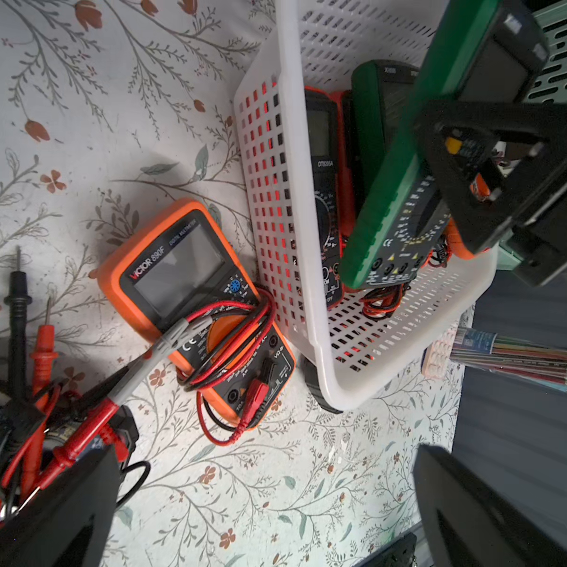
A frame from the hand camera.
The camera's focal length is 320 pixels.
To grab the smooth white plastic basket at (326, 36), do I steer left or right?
right
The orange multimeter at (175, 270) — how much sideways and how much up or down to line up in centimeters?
5.4 cm to the left and 0.5 cm up
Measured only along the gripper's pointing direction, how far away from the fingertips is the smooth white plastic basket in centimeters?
21.4 cm
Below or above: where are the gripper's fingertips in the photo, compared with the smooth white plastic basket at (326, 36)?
below
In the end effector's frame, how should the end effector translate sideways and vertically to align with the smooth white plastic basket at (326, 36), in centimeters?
4.6 cm to the right and 13.3 cm up
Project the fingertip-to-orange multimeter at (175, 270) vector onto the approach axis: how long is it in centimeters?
11.9 cm
